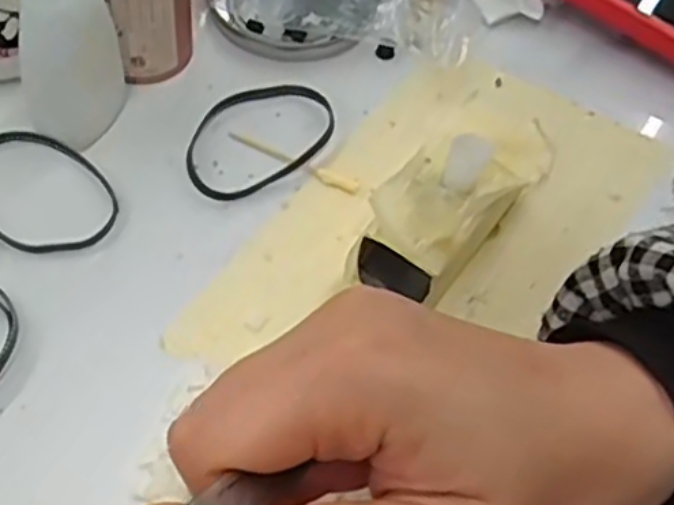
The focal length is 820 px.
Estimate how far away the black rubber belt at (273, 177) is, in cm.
33.7
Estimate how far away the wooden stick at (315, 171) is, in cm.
33.2
